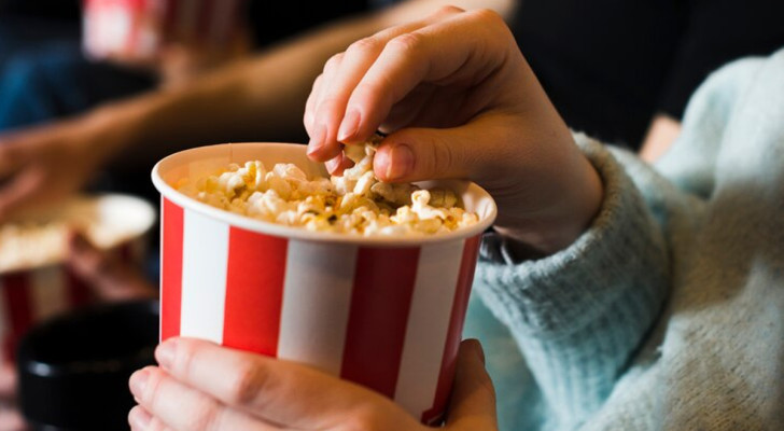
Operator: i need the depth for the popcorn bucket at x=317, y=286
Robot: approximately 20.6 in
